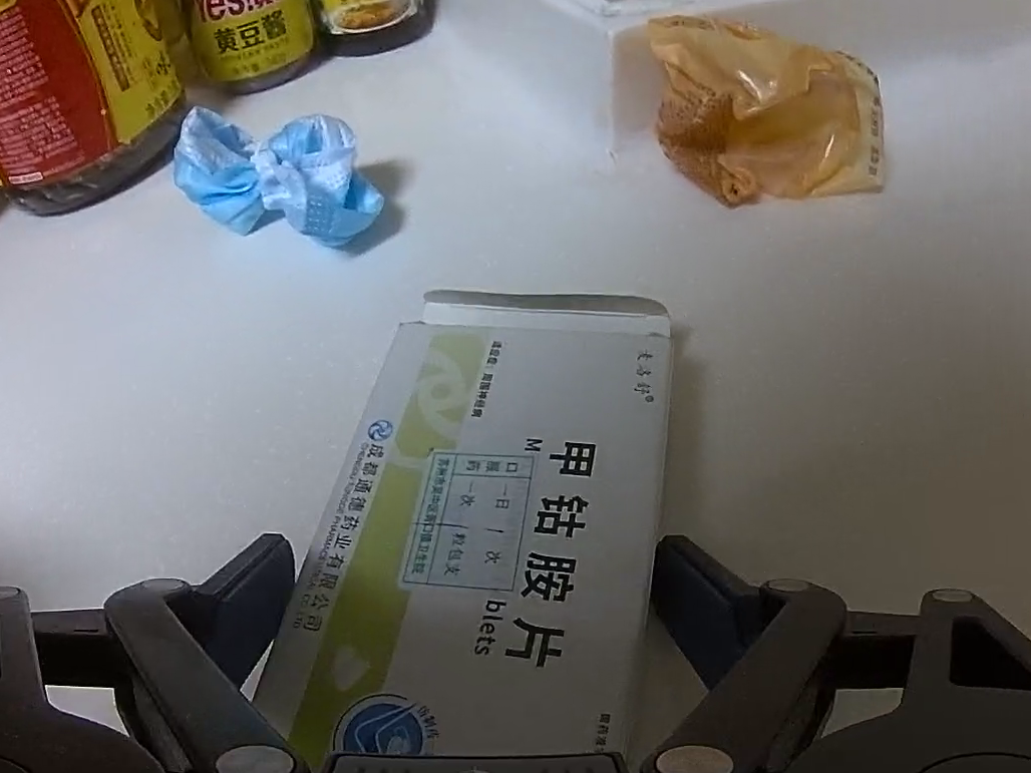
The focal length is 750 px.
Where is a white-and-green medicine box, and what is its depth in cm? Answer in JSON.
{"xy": [503, 478], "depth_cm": 14.3}
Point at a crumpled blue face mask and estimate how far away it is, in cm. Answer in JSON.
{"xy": [276, 177], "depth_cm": 25.6}
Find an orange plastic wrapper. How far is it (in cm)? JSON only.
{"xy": [766, 120], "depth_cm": 23.0}
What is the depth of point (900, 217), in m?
0.241
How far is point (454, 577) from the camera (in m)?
0.130
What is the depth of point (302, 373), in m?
0.227
